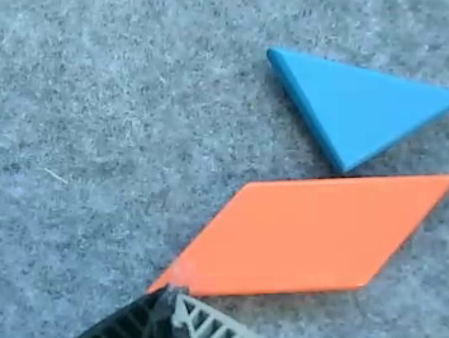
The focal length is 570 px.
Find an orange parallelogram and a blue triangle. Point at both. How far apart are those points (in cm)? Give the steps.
Orange parallelogram: at (303, 235), depth: about 12.7 cm
Blue triangle: at (360, 104), depth: about 13.0 cm
Difference in the image plane: about 3.2 cm
Depth difference = 13.0 - 12.7 = 0.3 cm
Total distance = sqrt(difference in the image plane^2 + depth difference^2) = sqrt(3.2^2 + 0.3^2) = 3.2 cm
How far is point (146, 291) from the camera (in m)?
0.135
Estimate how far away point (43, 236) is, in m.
0.136
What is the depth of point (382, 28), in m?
0.142
